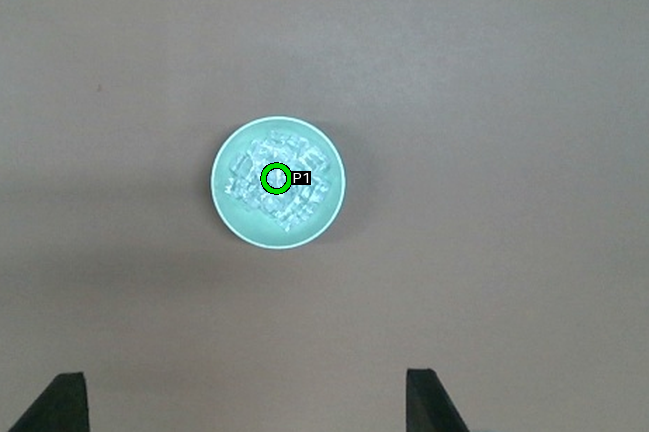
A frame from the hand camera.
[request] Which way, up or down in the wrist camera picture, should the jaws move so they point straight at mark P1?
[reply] Up
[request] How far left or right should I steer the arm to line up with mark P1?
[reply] Right 0.8 centimetres
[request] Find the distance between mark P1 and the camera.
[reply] Approx. 57.4 centimetres
